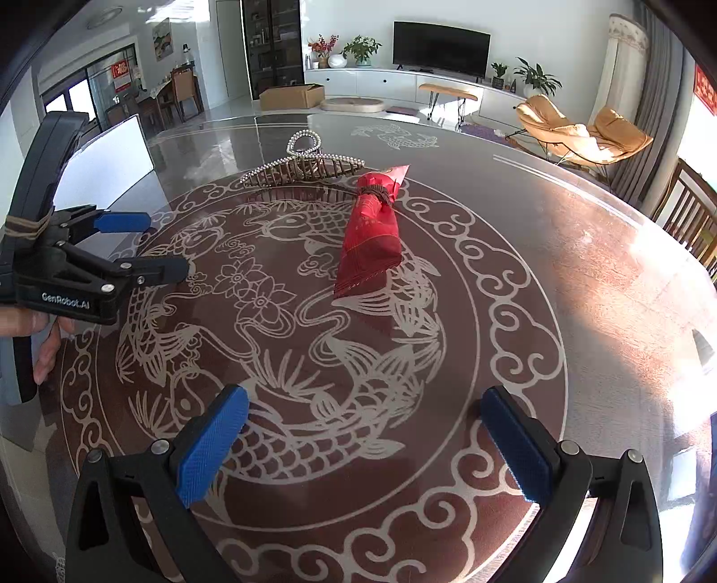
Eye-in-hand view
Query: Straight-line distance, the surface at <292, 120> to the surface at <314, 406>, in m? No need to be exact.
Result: Around 0.43 m
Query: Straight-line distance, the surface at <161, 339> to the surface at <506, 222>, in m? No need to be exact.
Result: Around 0.26 m
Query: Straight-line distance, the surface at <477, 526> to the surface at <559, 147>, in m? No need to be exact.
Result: Around 1.77 m
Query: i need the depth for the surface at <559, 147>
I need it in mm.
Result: Around 1076 mm
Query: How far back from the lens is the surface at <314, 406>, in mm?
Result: Around 113 mm
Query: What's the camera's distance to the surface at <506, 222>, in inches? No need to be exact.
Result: Around 8 in
